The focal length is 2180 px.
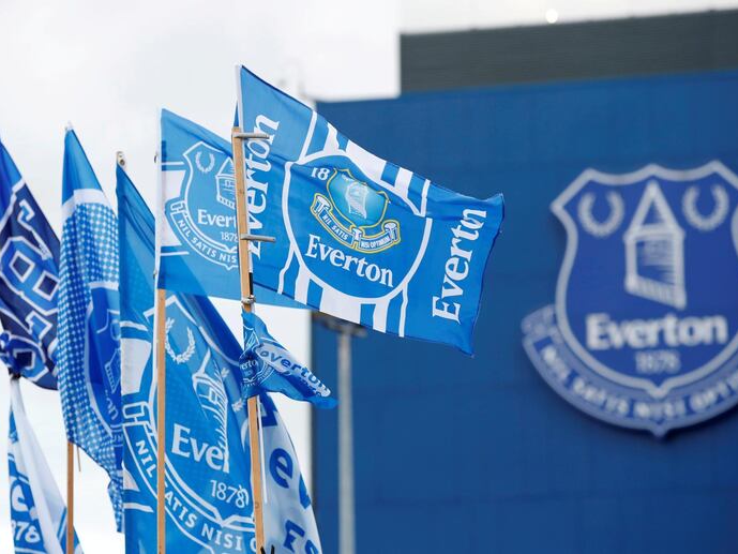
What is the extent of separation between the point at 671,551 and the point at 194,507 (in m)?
20.2

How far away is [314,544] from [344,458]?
1772cm

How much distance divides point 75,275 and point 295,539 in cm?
373

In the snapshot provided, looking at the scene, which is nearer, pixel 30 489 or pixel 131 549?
pixel 131 549

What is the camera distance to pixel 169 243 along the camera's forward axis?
1621 centimetres

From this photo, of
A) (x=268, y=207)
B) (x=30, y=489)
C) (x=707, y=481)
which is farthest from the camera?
(x=707, y=481)

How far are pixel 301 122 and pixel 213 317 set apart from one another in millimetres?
2253

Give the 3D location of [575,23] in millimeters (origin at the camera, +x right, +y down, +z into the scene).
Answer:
(3728, -4578, 39301)

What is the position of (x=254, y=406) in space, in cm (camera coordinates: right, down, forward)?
(-79, 89, 1496)

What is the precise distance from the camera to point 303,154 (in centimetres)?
1598

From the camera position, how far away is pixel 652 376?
35985mm

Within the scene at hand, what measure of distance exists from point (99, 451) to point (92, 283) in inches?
59.6

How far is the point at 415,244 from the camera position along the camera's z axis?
16077 millimetres

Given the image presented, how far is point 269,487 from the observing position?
17.0 m

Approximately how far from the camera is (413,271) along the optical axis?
16.0 metres

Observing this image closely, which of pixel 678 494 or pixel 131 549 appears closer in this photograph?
pixel 131 549

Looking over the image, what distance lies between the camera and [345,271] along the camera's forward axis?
15.6m

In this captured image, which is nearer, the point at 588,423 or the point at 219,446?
the point at 219,446

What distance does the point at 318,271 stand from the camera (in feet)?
51.1

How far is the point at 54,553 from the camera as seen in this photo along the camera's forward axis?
19493 millimetres

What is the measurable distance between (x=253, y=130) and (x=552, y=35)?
79.7 ft

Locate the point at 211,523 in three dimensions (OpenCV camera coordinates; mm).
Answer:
(-1219, 1907, 16879)

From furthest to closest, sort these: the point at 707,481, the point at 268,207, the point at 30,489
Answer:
the point at 707,481 → the point at 30,489 → the point at 268,207
